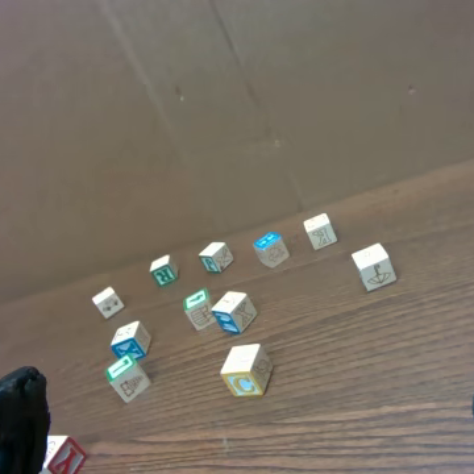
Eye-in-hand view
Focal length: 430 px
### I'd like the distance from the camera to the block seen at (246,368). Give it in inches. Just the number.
13.8

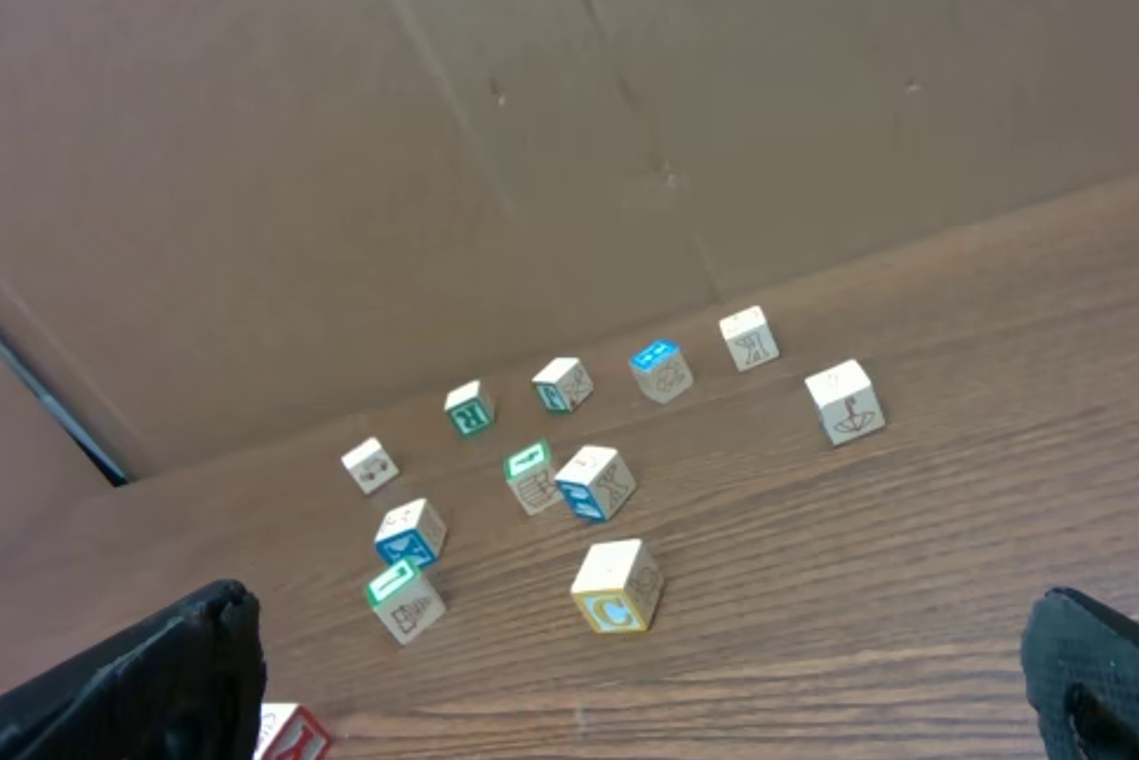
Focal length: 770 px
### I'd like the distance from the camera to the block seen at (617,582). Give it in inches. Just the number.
13.8

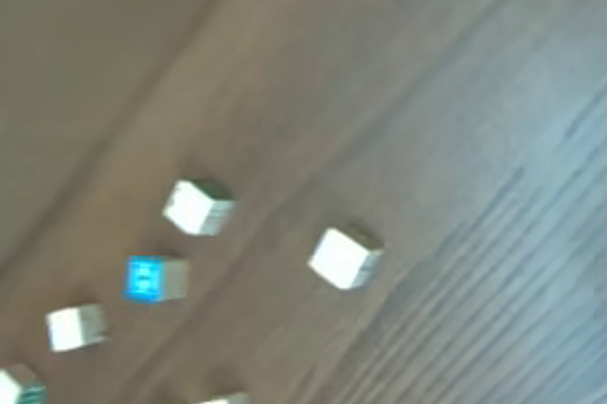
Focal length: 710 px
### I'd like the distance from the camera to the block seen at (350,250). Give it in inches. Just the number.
17.8

